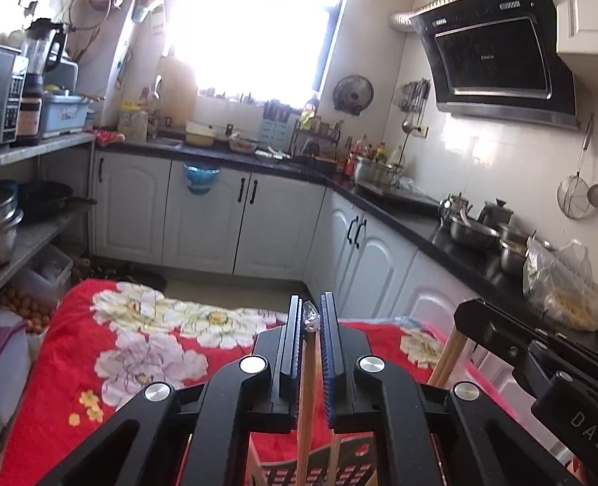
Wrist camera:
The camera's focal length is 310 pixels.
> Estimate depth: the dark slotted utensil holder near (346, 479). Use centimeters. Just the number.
21.2
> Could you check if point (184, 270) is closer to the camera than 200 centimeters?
yes
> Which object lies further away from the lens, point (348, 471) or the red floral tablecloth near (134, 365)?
red floral tablecloth near (134, 365)
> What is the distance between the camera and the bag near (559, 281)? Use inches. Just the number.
18.2
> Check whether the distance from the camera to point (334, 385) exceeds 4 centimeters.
yes
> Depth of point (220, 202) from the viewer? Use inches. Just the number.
59.2
